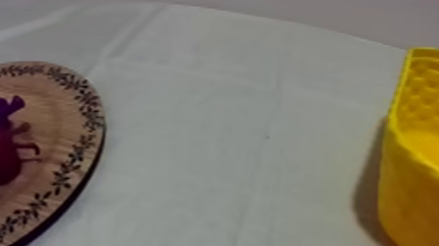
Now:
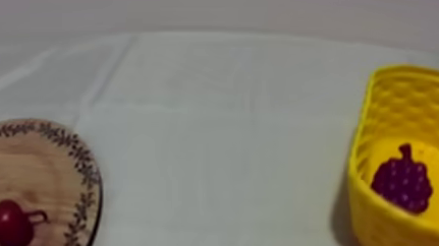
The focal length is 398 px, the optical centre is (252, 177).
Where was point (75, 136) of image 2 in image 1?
[85, 82]
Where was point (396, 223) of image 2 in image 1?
[436, 185]
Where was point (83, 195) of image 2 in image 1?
[82, 137]
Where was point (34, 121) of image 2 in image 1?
[44, 65]
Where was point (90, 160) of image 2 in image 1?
[97, 105]
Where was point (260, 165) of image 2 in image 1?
[279, 136]
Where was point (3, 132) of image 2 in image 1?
[9, 72]
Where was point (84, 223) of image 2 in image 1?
[78, 163]
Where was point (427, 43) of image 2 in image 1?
out of view
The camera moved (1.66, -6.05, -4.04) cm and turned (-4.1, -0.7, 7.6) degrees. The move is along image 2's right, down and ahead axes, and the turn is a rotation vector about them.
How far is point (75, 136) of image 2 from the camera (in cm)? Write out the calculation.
Match in image 1: (85, 82)
Lens distortion: too large to triangulate
Estimated depth ≈ 44.3 cm
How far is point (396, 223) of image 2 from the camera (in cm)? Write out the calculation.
Match in image 1: (436, 185)
Lens distortion: too large to triangulate
Estimated depth ≈ 28.0 cm
